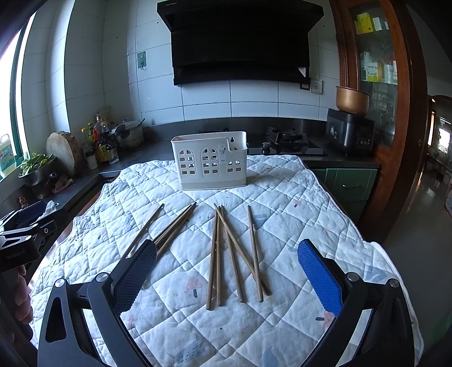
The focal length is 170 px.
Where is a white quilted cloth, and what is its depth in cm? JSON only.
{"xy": [168, 320], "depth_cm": 18.2}
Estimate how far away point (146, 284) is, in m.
0.233
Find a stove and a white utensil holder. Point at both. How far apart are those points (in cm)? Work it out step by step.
Stove: pixel (281, 142), depth: about 89.4 cm
White utensil holder: pixel (211, 161), depth: about 44.1 cm
Offset in the image plane: about 39.8 cm
Depth offset = 89.4 - 44.1 = 45.3 cm
Distance = sqrt(offset in the image plane^2 + depth offset^2) = sqrt(39.8^2 + 45.3^2) = 60.3 cm
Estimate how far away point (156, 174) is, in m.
0.588
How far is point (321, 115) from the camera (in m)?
1.074
